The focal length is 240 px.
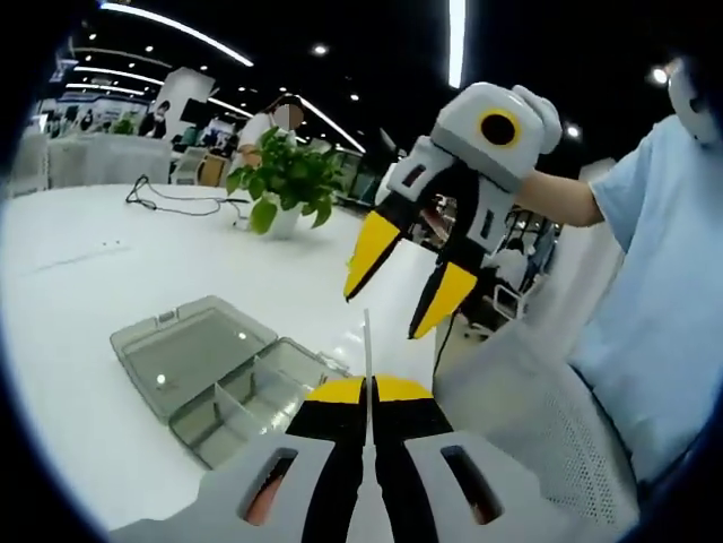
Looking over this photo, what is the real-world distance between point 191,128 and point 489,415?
400.6cm

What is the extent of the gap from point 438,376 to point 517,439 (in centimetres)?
18.5

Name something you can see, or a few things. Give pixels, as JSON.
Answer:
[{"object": "thin clear divider", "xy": [366, 338]}]

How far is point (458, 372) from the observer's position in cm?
31.4

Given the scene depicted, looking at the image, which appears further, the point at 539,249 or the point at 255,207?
the point at 539,249

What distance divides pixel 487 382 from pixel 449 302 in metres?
0.216

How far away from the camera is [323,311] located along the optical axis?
0.404m

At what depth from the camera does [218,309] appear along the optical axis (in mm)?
249

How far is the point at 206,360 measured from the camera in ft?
0.576

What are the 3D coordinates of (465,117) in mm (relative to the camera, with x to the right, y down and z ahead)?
(63, -98, 120)

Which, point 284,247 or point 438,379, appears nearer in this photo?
point 438,379

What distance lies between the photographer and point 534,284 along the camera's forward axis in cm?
212.4

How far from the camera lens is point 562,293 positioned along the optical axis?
5.457ft

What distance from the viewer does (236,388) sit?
17.1 cm

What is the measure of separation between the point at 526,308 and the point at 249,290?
2.642 m

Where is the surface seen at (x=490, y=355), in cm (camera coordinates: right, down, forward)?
(17.1, 11.8, 28.4)

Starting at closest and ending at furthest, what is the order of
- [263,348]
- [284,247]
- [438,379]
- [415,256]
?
[263,348] → [438,379] → [284,247] → [415,256]

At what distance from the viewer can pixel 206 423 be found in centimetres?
13.2
